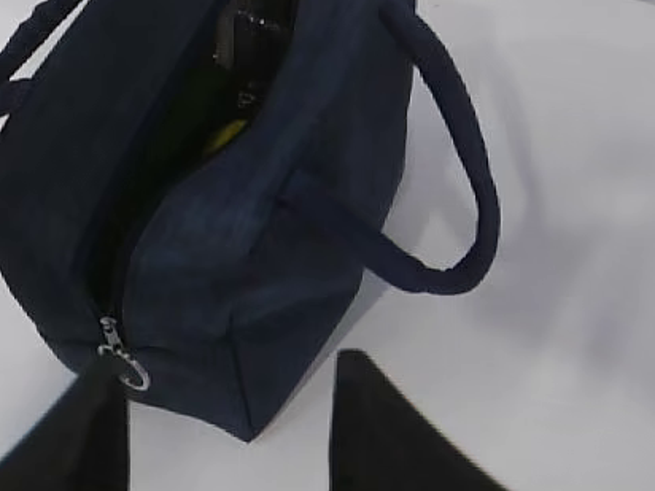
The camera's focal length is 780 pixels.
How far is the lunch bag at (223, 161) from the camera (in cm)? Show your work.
Physical size ≈ 21.8 cm
Edge pixels: (18, 301), (425, 24)
Size in the image = sqrt((425 - 18)^2 + (301 - 24)^2) = 492 px
Depth = focal length * physical size / size in the image = 780 * 21.8 / 492 = 34.6 cm
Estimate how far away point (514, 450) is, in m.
0.410
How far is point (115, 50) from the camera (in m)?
0.339
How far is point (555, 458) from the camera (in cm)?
40.4
